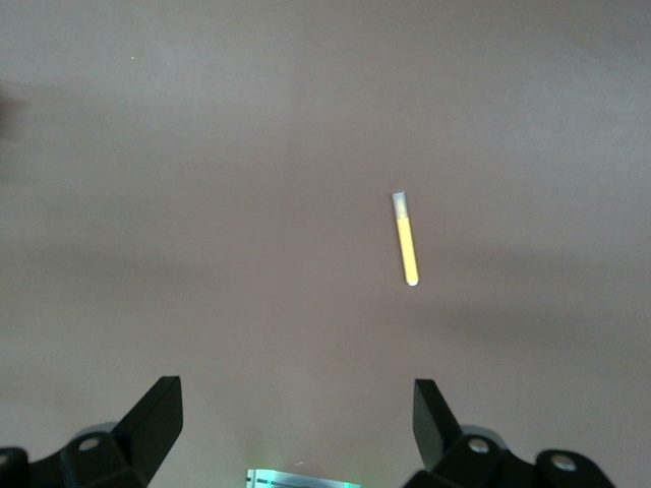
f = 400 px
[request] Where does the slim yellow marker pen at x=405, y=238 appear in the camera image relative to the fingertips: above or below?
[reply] Above.
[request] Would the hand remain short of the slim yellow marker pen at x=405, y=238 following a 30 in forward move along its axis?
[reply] No.
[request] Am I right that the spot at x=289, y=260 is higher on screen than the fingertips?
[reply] Yes.
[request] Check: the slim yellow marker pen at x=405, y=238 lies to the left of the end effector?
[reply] No.
